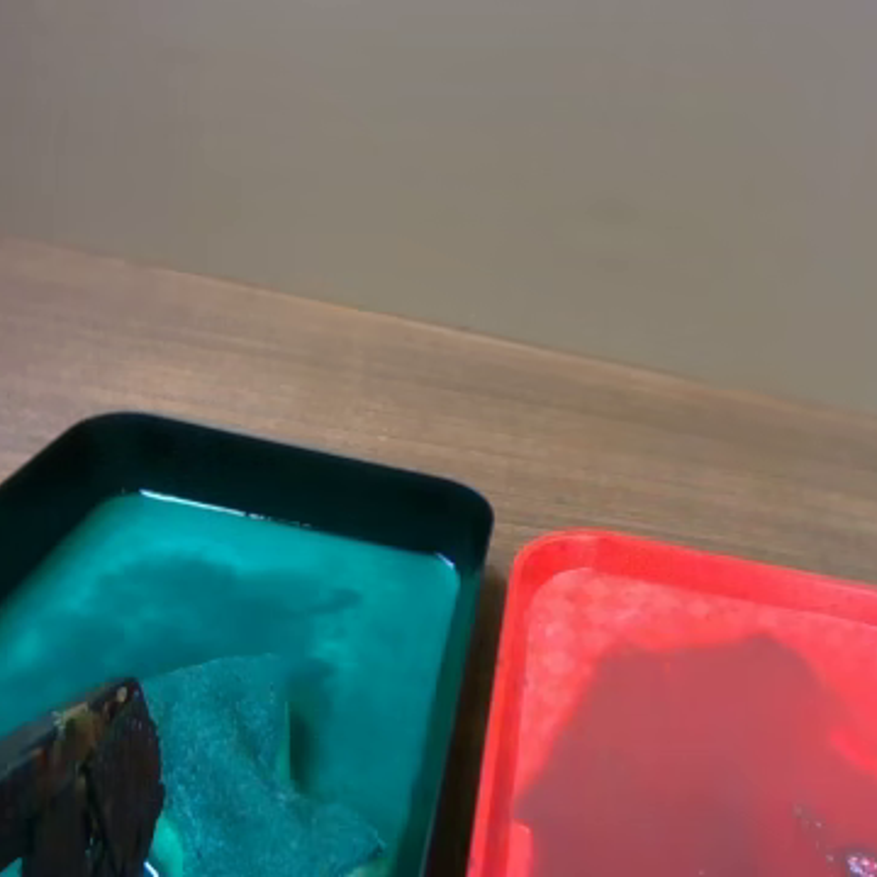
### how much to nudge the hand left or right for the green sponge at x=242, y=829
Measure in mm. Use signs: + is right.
-88

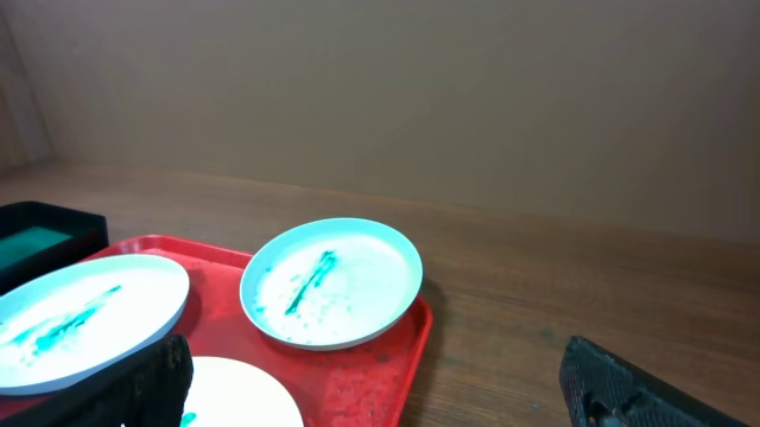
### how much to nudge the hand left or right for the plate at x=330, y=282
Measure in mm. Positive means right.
-50

